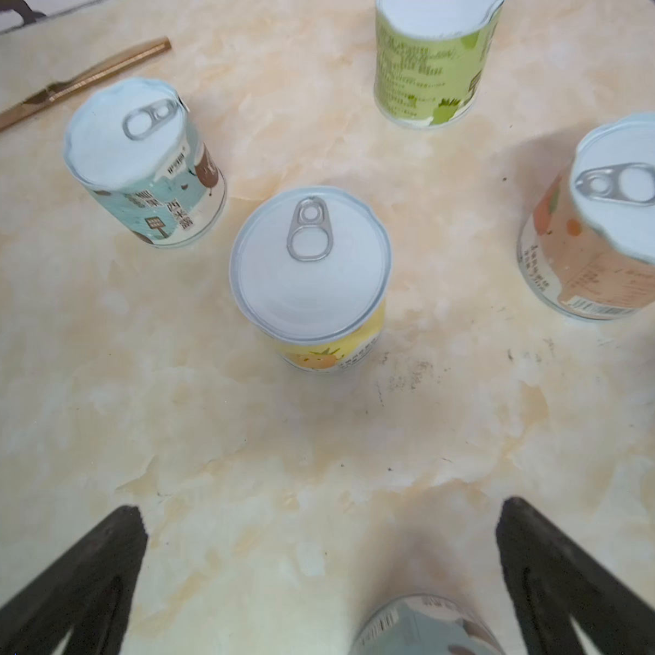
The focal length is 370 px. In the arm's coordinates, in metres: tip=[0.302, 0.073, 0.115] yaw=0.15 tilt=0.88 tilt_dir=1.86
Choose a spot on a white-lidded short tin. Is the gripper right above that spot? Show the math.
White-lidded short tin: pixel (139, 160)
Spot straight below the gripper: (347, 497)
Error right in the image ≈ -0.103 m
Error up in the image ≈ 0.160 m
Image right, in the arm's axes = (cos(yaw), sin(yaw)) = (cos(0.15), sin(0.15)) = (0.989, 0.149)
Image up, in the arm's axes = (-sin(yaw), cos(yaw)) = (-0.149, 0.989)
Move = error right × image right + error up × image up = -0.103 × (0.989, 0.149) + 0.160 × (-0.149, 0.989) = (-0.126, 0.143) m
Goal = tip + move = (0.302, 0.073) + (-0.126, 0.143) = (0.176, 0.216) m
Distance to move = √((-0.126)² + 0.143²) = 0.191 m
Lined up (within 0.02 m)? 0.191 ≥ 0.02, so no
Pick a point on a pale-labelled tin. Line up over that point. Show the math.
Pale-labelled tin: pixel (652, 208)
Spot straight below the gripper: (347, 497)
Error right in the image ≈ 0.137 m
Error up in the image ≈ 0.107 m
Image right, in the arm's axes = (cos(yaw), sin(yaw)) = (cos(0.15), sin(0.15)) = (0.989, 0.149)
Image up, in the arm's axes = (-sin(yaw), cos(yaw)) = (-0.149, 0.989)
Move = error right × image right + error up × image up = 0.137 × (0.989, 0.149) + 0.107 × (-0.149, 0.989) = (0.120, 0.126) m
Goal = tip + move = (0.302, 0.073) + (0.120, 0.126) = (0.422, 0.199) m
Distance to move = √(0.120² + 0.126²) = 0.174 m
Lined up already (within 0.02 m)? 0.174 ≥ 0.02, so no
